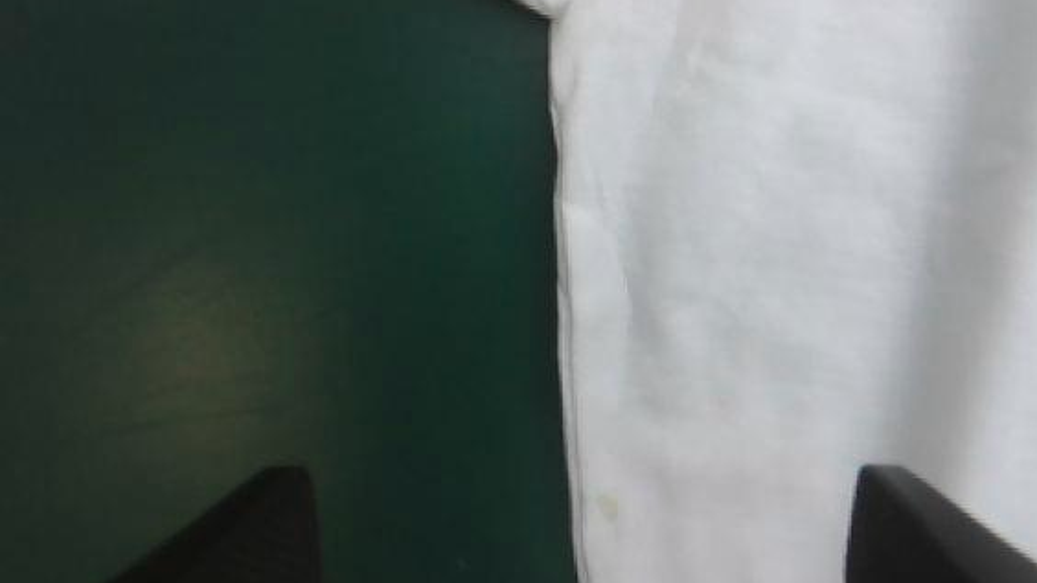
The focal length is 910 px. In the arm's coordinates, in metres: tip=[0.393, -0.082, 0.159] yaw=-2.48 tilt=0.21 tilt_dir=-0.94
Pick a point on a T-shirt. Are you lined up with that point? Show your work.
T-shirt: at (868, 129)
Spot straight below the gripper: (585, 387)
Gap right in the image ≈ 0.058 m
Gap up in the image ≈ 0.053 m
Image right, in the arm's axes = (cos(yaw), sin(yaw)) = (cos(-2.48), sin(-2.48)) = (-0.789, -0.614)
Image up, in the arm's axes = (-sin(yaw), cos(yaw)) = (0.614, -0.789)
Move = gap right × image right + gap up × image up = 0.058 × (-0.789, -0.614) + 0.053 × (0.614, -0.789) = (-0.013, -0.077) m
New position = tip + move = (0.393, -0.082) + (-0.013, -0.077) = (0.380, -0.159) m
Distance to move = √((-0.013)² + (-0.077)²) = 0.078 m
Lined up (within 0.02 m)? 0.078 ≥ 0.02, so no
